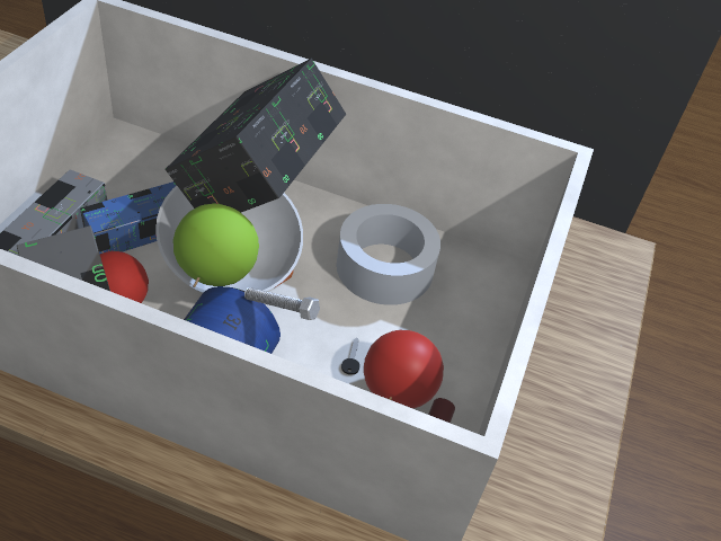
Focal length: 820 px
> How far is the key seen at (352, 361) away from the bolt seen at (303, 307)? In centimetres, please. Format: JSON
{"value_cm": 13}
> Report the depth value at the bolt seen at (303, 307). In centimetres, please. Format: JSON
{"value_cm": 73}
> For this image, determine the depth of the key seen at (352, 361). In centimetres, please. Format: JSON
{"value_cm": 84}
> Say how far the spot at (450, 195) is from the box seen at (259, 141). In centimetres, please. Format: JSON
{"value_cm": 27}
